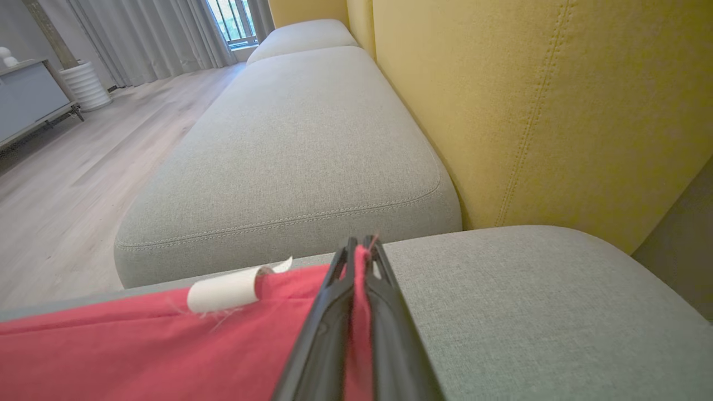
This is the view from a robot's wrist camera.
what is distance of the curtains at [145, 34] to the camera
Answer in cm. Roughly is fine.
271
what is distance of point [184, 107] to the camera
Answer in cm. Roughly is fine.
203
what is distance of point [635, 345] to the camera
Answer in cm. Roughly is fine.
18
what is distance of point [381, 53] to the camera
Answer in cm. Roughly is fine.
103
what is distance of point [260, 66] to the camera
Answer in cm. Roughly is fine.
103
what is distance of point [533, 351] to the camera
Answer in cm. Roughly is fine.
19
